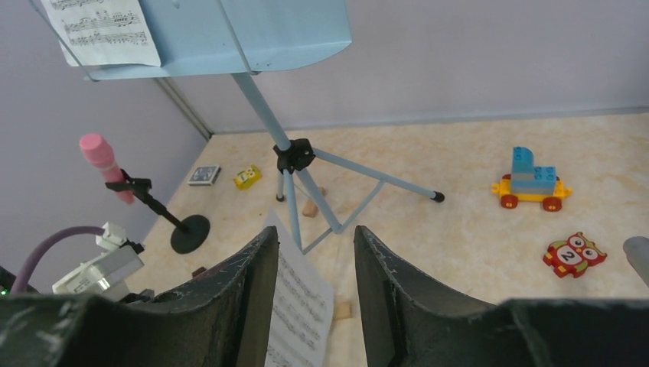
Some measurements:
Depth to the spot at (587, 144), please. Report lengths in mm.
About 614 millimetres from the camera.
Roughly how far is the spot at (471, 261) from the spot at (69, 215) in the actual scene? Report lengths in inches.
Somewhere around 35.2 inches.
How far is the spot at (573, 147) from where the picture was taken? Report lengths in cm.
The depth is 62.1 centimetres.
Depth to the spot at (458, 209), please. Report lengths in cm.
About 62.6 centimetres from the camera.
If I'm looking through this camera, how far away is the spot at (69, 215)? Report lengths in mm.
I'd say 786 millimetres.
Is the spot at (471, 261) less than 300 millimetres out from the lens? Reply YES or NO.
NO.
